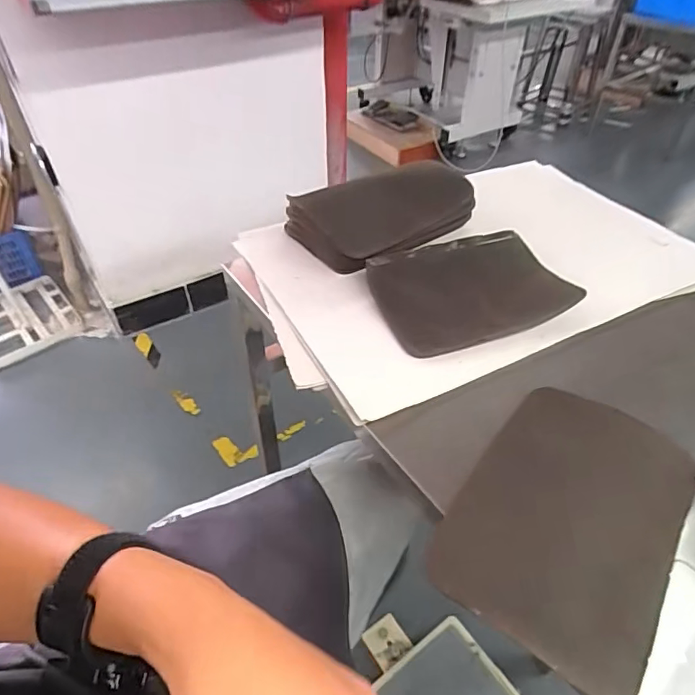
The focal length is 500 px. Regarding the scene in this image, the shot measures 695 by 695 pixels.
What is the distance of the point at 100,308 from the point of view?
1.672 meters

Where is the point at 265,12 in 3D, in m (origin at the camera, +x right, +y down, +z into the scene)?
(-0.203, -0.829, 1.236)

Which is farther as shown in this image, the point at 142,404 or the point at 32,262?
the point at 32,262

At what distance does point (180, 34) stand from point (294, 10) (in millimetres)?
296

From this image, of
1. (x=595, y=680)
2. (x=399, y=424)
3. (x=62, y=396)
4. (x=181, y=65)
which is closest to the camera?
(x=595, y=680)

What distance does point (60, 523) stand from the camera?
11.83 inches

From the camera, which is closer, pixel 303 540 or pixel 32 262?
pixel 303 540

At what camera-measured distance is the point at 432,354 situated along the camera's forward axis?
51.4 cm

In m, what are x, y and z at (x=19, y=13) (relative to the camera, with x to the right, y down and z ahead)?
(-0.694, -0.706, 1.055)

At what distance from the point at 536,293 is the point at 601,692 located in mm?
394

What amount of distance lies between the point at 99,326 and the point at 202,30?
3.070ft

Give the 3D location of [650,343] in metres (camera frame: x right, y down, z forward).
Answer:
(0.335, -0.004, 0.551)

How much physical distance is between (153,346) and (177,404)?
0.236 metres

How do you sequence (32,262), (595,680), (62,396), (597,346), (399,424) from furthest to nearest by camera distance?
(32,262)
(62,396)
(597,346)
(399,424)
(595,680)

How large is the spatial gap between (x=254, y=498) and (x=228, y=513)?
28mm

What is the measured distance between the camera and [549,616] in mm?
334

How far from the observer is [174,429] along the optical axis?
4.693ft

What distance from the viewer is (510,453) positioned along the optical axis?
0.435 metres

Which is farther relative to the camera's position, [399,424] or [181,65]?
[181,65]

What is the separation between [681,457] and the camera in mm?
417

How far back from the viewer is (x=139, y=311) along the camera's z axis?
1601mm

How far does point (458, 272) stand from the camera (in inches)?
22.89

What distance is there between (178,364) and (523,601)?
1333mm
